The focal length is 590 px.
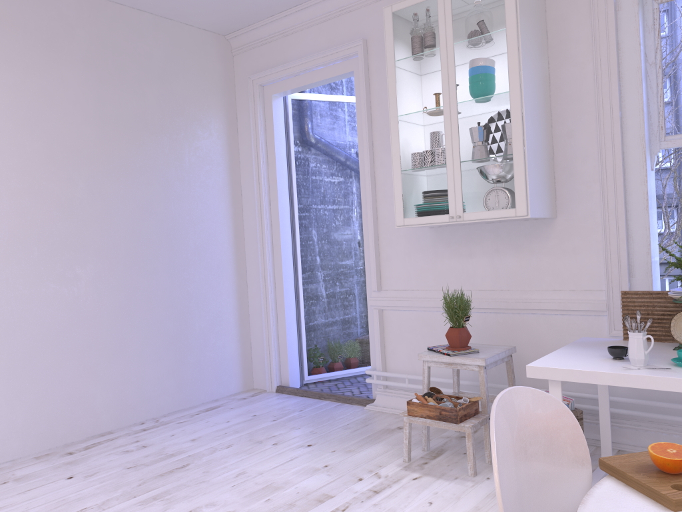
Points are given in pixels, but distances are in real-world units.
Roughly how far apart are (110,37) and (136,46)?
20 centimetres

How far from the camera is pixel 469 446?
2860 mm

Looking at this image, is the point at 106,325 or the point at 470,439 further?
the point at 106,325

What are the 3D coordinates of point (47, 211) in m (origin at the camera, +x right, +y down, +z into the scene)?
(-1.84, -0.28, 3.70)

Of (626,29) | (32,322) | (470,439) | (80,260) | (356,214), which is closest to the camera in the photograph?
(470,439)

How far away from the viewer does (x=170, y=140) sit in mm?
4415

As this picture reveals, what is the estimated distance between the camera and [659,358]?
2.39 m

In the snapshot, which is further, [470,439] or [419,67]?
[419,67]

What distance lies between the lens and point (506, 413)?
115 cm

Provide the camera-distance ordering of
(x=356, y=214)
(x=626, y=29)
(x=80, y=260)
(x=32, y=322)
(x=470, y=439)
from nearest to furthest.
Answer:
(x=470, y=439) → (x=626, y=29) → (x=32, y=322) → (x=80, y=260) → (x=356, y=214)

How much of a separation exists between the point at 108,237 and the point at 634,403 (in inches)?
132

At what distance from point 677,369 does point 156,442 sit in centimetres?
291

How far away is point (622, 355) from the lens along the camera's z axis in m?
2.39

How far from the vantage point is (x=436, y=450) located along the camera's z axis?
3240 mm

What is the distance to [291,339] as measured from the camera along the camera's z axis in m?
4.80

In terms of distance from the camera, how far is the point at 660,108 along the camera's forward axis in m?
3.08

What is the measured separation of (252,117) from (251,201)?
67 cm

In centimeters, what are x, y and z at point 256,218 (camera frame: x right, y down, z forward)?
(-70, -31, 484)

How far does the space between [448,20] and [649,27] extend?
1.04 meters

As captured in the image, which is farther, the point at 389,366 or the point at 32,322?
the point at 389,366

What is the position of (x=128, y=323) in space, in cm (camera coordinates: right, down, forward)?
(-148, 47, 410)

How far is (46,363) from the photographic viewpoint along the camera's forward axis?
3.66m

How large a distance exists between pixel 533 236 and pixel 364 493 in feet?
5.57
